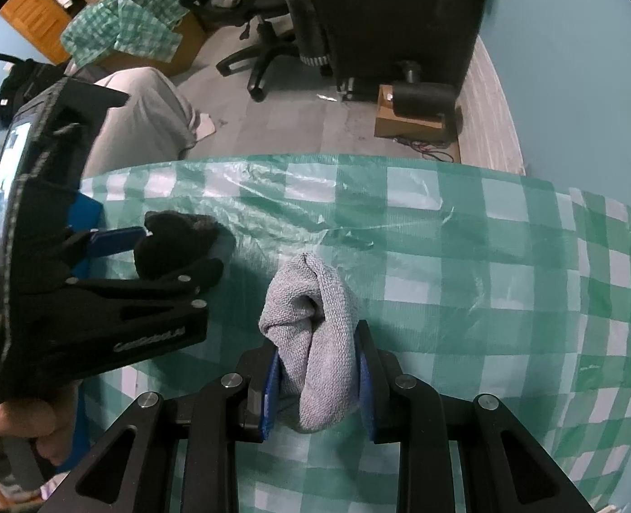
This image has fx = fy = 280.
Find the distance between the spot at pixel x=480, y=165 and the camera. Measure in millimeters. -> 718 mm
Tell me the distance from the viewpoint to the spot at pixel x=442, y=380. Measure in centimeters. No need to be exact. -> 16 cm
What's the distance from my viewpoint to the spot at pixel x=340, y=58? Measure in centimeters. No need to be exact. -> 82 cm
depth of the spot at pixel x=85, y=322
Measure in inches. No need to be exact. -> 3 in
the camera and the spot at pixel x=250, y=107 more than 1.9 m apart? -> no
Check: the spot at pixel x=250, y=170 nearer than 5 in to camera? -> no
